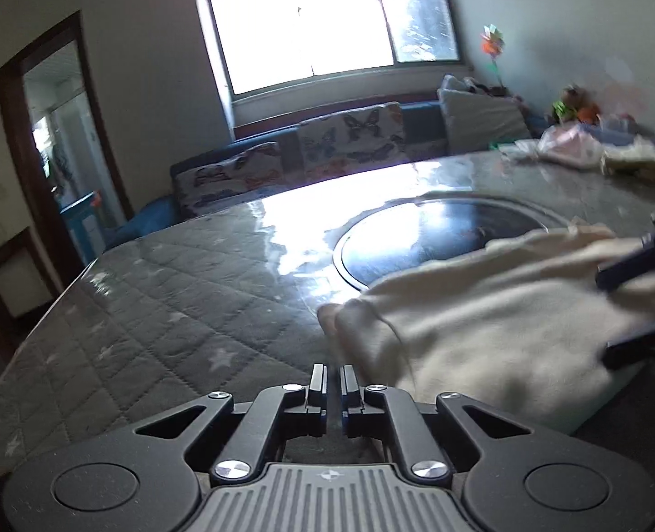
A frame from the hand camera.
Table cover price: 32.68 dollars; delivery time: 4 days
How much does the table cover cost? The table cover costs 32.68 dollars.
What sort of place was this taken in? A living room
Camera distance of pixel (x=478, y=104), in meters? 1.80 m
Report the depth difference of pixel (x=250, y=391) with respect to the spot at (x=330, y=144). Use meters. -1.59 m
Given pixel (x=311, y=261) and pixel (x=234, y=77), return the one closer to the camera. Pixel (x=311, y=261)
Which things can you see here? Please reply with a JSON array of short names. ["table", "quilted table cover", "cloth", "round dark disc with a shiny rim", "sofa", "cushions", "window", "doorway", "artificial flower", "gripper"]
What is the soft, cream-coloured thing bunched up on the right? It is a piece of cream-coloured cloth.
